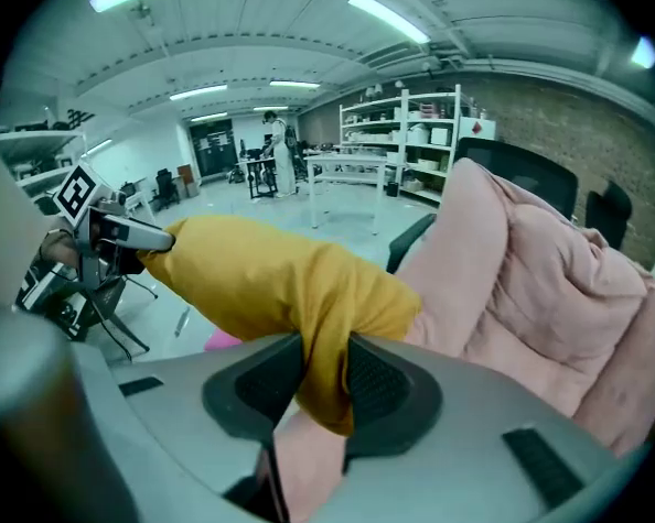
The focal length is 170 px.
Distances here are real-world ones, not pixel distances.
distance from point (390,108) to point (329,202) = 2.5 metres
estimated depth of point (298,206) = 2.6 metres
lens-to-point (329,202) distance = 2.7 metres
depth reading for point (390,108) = 2.5 metres
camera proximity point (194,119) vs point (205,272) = point (205,272)
